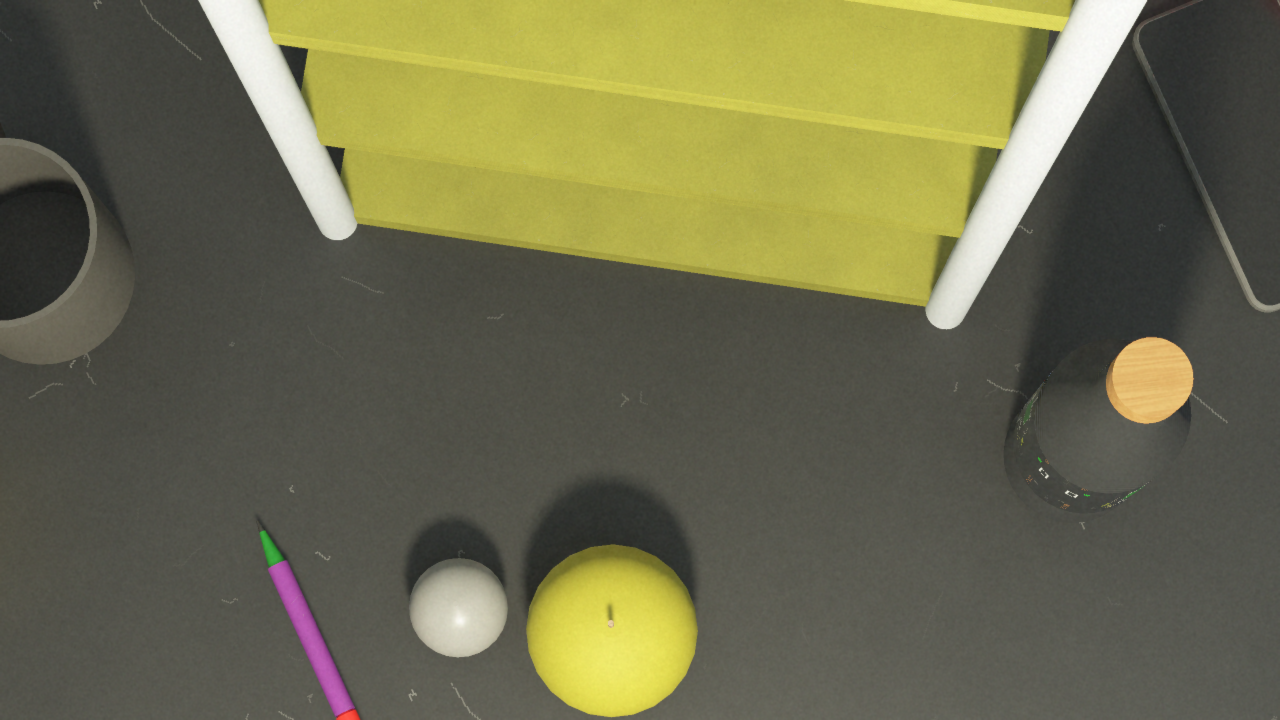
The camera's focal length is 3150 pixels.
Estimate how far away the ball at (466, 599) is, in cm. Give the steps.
Real size ≈ 4.2 cm
Edges: (424, 642), (492, 573)
Apparent size = √((492 − 424)² + (642 − 573)²) = 97 px
Depth = focal length × real size / apparent size = 3150 × 4.2 / 97 = 136.4 cm
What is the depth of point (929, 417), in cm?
139.9
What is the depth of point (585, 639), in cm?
131.8
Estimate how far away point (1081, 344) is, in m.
1.404
